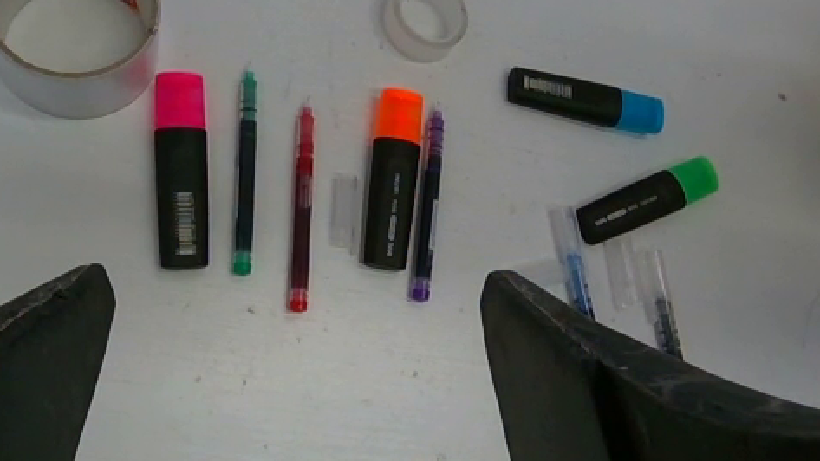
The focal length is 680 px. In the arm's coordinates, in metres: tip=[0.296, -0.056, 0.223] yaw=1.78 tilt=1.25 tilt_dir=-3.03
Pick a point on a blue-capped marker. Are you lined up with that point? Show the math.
Blue-capped marker: at (560, 96)
Where the gripper would land if it went straight down: (191, 378)
Error right in the image ≈ 0.212 m
Error up in the image ≈ 0.177 m
Image right, in the arm's axes = (cos(yaw), sin(yaw)) = (cos(1.78), sin(1.78)) = (-0.208, 0.978)
Image up, in the arm's axes = (-sin(yaw), cos(yaw)) = (-0.978, -0.208)
Move = error right · image right + error up · image up = 0.212 · (-0.208, 0.978) + 0.177 · (-0.978, -0.208) = (-0.217, 0.171) m
New position = tip + move = (0.296, -0.056) + (-0.217, 0.171) = (0.079, 0.115) m
Length of the move = √((-0.217)² + 0.171²) = 0.276 m
Lined up (within 0.02 m)? 0.276 ≥ 0.02, so no
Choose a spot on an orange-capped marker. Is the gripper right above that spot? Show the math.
Orange-capped marker: at (397, 127)
Where the gripper would land if it went straight down: (191, 378)
Error right in the image ≈ 0.102 m
Error up in the image ≈ 0.141 m
Image right, in the arm's axes = (cos(yaw), sin(yaw)) = (cos(1.78), sin(1.78)) = (-0.208, 0.978)
Image up, in the arm's axes = (-sin(yaw), cos(yaw)) = (-0.978, -0.208)
Move = error right · image right + error up · image up = 0.102 · (-0.208, 0.978) + 0.141 · (-0.978, -0.208) = (-0.159, 0.070) m
New position = tip + move = (0.296, -0.056) + (-0.159, 0.070) = (0.137, 0.014) m
Length of the move = √((-0.159)² + 0.070²) = 0.174 m
Lined up (within 0.02 m)? 0.174 ≥ 0.02, so no
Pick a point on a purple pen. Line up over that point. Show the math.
Purple pen: at (429, 188)
Where the gripper would land if it went straight down: (191, 378)
Error right in the image ≈ 0.124 m
Error up in the image ≈ 0.110 m
Image right, in the arm's axes = (cos(yaw), sin(yaw)) = (cos(1.78), sin(1.78)) = (-0.208, 0.978)
Image up, in the arm's axes = (-sin(yaw), cos(yaw)) = (-0.978, -0.208)
Move = error right · image right + error up · image up = 0.124 · (-0.208, 0.978) + 0.110 · (-0.978, -0.208) = (-0.133, 0.098) m
New position = tip + move = (0.296, -0.056) + (-0.133, 0.098) = (0.163, 0.042) m
Length of the move = √((-0.133)² + 0.098²) = 0.165 m
Already lined up (within 0.02 m)? 0.165 ≥ 0.02, so no
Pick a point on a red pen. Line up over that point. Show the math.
Red pen: at (305, 130)
Where the gripper would land if it went straight down: (191, 378)
Error right in the image ≈ 0.052 m
Error up in the image ≈ 0.136 m
Image right, in the arm's axes = (cos(yaw), sin(yaw)) = (cos(1.78), sin(1.78)) = (-0.208, 0.978)
Image up, in the arm's axes = (-sin(yaw), cos(yaw)) = (-0.978, -0.208)
Move = error right · image right + error up · image up = 0.052 · (-0.208, 0.978) + 0.136 · (-0.978, -0.208) = (-0.144, 0.023) m
New position = tip + move = (0.296, -0.056) + (-0.144, 0.023) = (0.152, -0.033) m
Length of the move = √((-0.144)² + 0.023²) = 0.146 m
Already lined up (within 0.02 m)? 0.146 ≥ 0.02, so no
